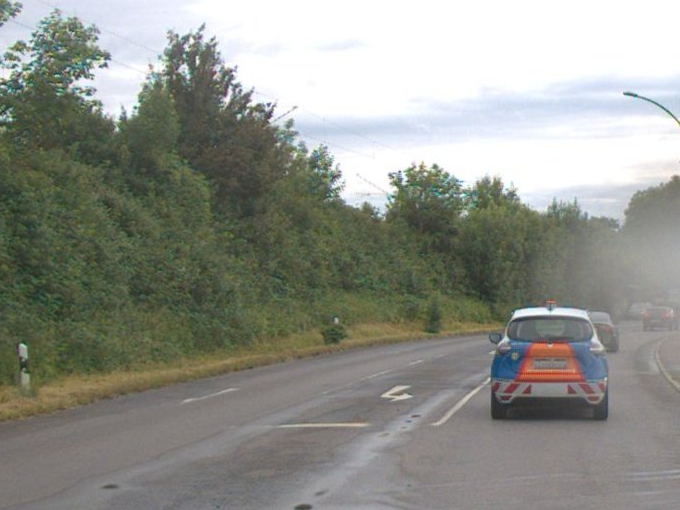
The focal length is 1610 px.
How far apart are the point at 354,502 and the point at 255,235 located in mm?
44287

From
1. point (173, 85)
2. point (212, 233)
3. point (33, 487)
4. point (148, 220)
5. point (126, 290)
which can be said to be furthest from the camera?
point (173, 85)

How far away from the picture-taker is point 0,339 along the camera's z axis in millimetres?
31847

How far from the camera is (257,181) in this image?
5726cm

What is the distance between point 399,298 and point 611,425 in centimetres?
5587

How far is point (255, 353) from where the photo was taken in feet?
163

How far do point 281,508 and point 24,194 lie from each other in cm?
2491

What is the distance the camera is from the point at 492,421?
23616 mm

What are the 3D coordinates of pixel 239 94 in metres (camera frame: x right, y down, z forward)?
(-3.61, -5.57, 60.43)

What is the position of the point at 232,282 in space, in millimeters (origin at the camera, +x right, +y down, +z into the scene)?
(-3201, 802, 49637)

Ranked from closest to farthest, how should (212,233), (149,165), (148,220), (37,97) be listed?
1. (37,97)
2. (148,220)
3. (149,165)
4. (212,233)

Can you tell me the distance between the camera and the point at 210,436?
21134 millimetres

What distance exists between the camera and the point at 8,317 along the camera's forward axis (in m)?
32.9

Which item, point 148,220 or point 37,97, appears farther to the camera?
point 148,220

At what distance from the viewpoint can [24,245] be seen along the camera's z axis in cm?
3623

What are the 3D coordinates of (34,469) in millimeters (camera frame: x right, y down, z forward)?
(-3153, 2150, 17449)

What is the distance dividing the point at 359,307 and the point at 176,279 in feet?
78.1

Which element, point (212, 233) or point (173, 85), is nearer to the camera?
point (212, 233)

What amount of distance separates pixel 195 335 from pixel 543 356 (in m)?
23.5

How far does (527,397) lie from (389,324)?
5125 cm

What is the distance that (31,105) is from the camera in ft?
138

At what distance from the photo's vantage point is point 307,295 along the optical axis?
62545 millimetres

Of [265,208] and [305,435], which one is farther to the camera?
[265,208]
